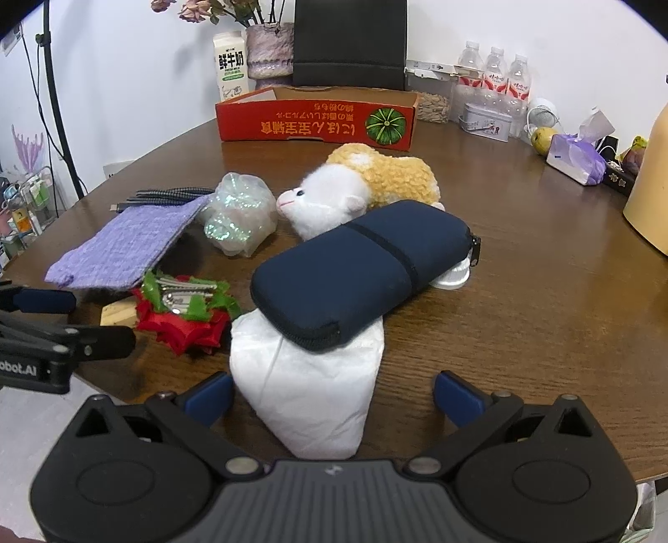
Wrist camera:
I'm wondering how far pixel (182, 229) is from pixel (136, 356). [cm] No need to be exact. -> 9 cm
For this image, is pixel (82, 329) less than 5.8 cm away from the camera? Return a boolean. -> false
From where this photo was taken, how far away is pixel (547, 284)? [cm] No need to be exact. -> 21 cm
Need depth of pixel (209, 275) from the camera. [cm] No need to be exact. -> 22 cm
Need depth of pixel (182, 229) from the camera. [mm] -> 182 mm
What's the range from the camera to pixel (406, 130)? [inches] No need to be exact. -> 15 in
